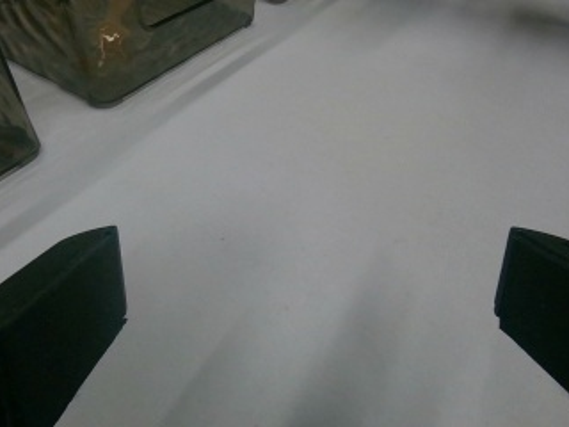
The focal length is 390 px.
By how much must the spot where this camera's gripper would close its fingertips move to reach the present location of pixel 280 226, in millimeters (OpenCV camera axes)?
(-9, -2, 58)

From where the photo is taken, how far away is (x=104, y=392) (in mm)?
119

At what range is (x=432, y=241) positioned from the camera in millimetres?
179

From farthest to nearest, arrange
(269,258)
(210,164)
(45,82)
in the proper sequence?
1. (45,82)
2. (210,164)
3. (269,258)

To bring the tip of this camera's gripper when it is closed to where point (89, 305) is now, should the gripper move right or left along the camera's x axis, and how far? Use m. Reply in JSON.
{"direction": "left", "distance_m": 0.044}

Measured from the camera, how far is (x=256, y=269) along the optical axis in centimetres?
15.6

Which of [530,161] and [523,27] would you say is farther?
[523,27]

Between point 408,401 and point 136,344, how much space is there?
9.5cm

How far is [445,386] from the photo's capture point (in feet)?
0.45

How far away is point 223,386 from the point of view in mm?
126

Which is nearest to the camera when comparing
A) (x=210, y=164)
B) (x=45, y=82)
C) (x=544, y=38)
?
(x=210, y=164)

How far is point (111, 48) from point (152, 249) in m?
0.11

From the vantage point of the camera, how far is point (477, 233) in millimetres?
186

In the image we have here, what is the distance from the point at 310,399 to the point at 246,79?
0.19 meters

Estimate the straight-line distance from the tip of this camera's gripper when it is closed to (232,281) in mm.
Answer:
50

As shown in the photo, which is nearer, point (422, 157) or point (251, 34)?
point (422, 157)

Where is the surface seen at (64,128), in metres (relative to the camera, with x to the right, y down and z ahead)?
(-0.111, -0.043, 0.191)

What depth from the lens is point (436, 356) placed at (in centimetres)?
14.3

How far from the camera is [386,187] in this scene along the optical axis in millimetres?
197

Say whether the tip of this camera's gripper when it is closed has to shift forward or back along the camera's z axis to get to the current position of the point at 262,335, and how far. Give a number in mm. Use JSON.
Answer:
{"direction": "forward", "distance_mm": 25}

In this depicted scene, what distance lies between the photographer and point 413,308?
0.15 metres

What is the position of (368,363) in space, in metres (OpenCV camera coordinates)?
(0.030, 0.054, 0.138)

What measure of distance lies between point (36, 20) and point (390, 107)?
0.646 feet

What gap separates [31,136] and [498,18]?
394mm

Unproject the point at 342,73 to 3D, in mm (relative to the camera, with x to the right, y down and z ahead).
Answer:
(39, -94, 260)

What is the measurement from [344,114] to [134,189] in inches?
5.04

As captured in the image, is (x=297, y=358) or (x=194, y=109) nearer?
(x=297, y=358)
